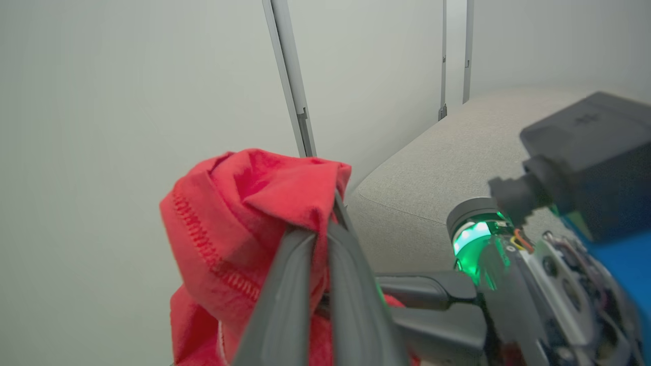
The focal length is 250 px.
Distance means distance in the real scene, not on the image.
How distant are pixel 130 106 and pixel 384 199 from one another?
0.52 m

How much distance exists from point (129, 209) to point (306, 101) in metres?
0.50

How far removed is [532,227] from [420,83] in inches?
41.91

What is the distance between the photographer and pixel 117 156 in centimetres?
43.2

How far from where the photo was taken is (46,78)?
1.144ft

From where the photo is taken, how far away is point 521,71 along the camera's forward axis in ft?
3.63

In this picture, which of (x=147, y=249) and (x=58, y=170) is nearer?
(x=58, y=170)

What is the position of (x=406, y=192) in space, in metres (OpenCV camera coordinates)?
(0.173, 0.036, 0.521)

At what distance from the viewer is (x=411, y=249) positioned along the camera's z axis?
48.0 centimetres

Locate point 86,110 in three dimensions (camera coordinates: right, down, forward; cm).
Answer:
(-38.6, -10.6, 39.0)

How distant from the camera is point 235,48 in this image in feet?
1.81

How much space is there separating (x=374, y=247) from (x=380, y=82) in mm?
702

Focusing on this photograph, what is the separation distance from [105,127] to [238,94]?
0.26 m

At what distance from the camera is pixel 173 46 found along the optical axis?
1.523ft

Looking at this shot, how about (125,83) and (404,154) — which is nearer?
(125,83)

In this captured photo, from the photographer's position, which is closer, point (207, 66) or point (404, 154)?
point (207, 66)

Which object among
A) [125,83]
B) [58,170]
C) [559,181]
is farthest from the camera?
[125,83]

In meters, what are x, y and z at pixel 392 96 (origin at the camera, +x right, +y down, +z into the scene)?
(0.299, -0.342, 1.080)

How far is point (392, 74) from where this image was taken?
1052 mm

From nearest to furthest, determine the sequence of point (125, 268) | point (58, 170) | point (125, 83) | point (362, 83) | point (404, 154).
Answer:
1. point (58, 170)
2. point (125, 83)
3. point (125, 268)
4. point (404, 154)
5. point (362, 83)

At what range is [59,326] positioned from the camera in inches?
15.91

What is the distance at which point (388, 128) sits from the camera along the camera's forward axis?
111.4 centimetres

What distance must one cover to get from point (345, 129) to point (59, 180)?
2.421 feet
